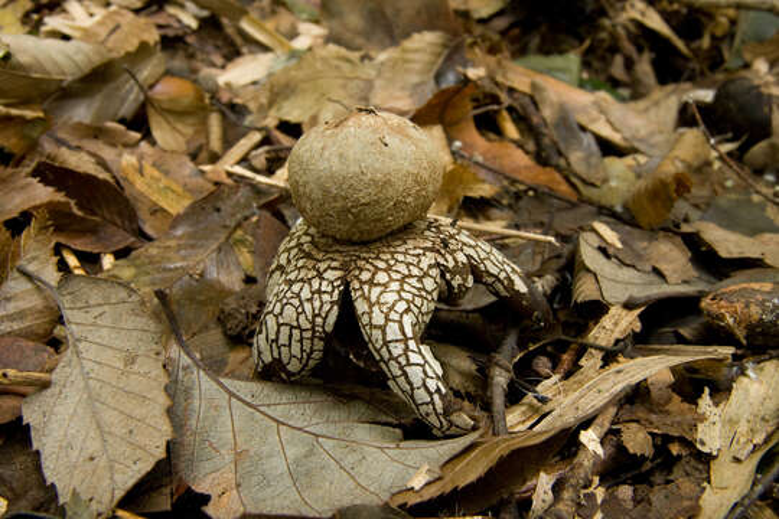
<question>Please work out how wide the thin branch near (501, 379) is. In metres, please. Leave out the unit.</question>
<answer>0.003</answer>
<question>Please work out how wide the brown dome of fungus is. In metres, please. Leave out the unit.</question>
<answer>0.022</answer>
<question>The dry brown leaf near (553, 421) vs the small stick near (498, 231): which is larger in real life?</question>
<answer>dry brown leaf</answer>
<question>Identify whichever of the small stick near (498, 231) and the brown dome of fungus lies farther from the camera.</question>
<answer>small stick</answer>
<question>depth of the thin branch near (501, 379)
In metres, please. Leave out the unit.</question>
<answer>0.125</answer>
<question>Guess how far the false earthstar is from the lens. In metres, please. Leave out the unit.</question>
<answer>0.120</answer>
